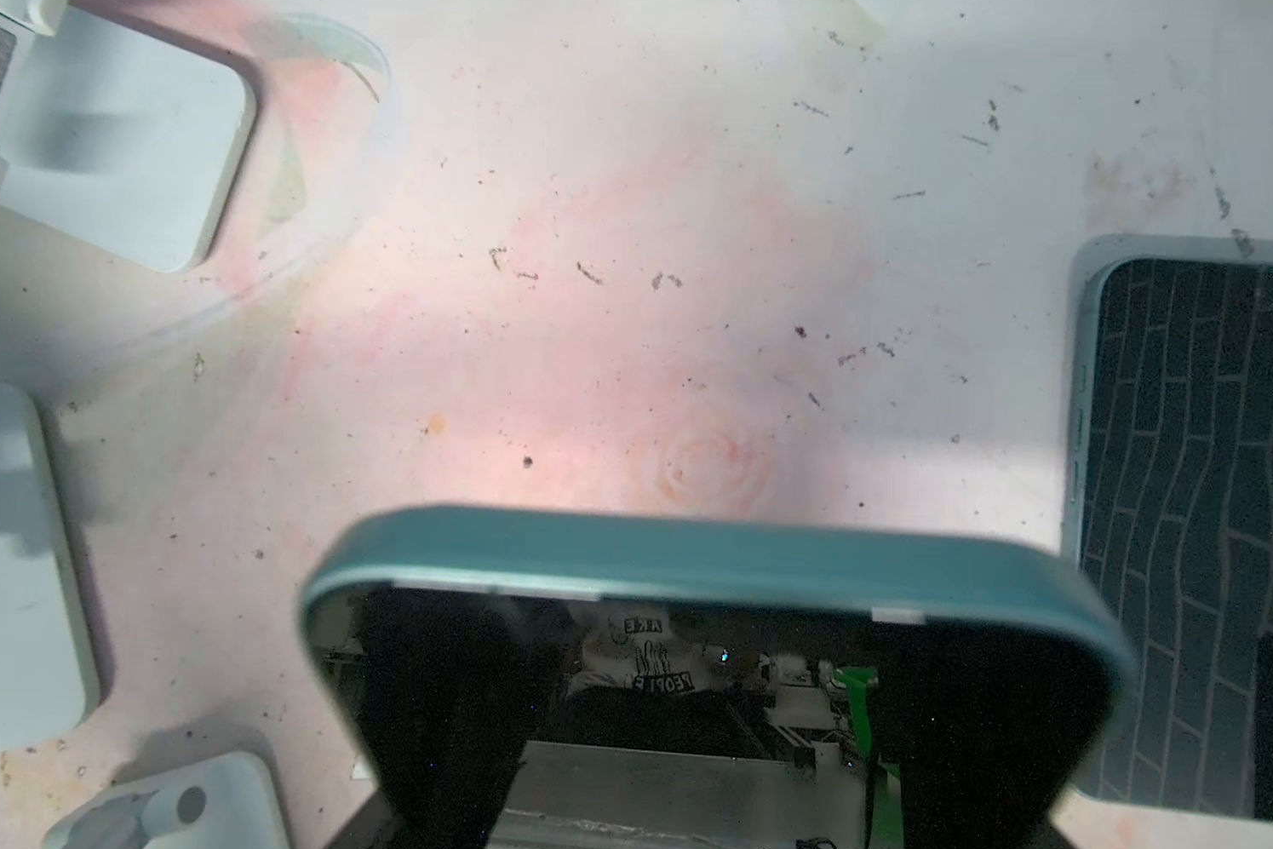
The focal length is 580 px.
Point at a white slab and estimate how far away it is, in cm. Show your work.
Location: (126, 114)
Edges: (80, 238), (157, 39)
Apparent size = sqrt((157 - 80)^2 + (238 - 39)^2) = 213 px
Physical size ≈ 6.6 cm
Distance from the camera = focal length * physical size / apparent size = 580 * 6.6 / 213 = 18.0 cm
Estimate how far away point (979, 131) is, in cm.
17.9
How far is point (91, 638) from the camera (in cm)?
19.6
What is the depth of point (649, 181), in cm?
18.6
